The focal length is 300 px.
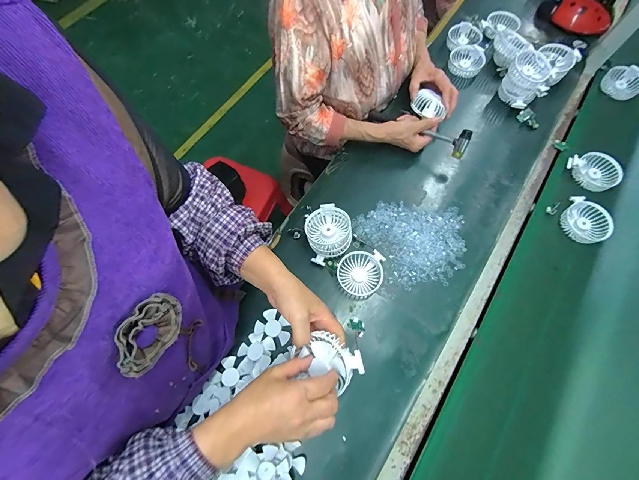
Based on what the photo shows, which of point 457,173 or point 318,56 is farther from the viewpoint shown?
point 457,173

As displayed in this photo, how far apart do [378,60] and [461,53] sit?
359 mm

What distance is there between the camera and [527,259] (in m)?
0.642

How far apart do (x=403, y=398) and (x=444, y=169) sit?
1.728 feet

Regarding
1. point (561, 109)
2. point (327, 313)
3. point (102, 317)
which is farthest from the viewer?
point (561, 109)

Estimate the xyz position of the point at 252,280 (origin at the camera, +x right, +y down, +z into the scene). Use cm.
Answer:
(-9.7, 5.9, 43.3)

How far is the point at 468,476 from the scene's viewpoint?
1.611 feet

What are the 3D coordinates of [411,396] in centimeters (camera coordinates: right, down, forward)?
(16.5, 28.1, 53.1)

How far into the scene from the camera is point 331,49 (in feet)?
1.893

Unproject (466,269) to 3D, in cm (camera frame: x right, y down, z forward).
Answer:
(30.4, 6.0, 61.1)

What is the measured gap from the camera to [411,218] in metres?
0.652

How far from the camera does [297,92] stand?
2.007 feet

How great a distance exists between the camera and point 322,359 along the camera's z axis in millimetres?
406

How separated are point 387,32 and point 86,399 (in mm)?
759

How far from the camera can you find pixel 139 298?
10.77 inches

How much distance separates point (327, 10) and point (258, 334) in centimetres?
60.9

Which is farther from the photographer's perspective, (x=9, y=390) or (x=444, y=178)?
(x=444, y=178)

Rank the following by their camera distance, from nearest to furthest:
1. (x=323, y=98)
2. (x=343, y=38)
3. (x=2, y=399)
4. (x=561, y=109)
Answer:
(x=2, y=399), (x=343, y=38), (x=323, y=98), (x=561, y=109)

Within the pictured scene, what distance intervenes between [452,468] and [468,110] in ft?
2.656

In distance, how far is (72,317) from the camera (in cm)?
20.8

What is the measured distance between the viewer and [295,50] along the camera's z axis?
0.560 meters

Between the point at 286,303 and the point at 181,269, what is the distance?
0.137 metres

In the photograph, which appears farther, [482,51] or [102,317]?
[482,51]
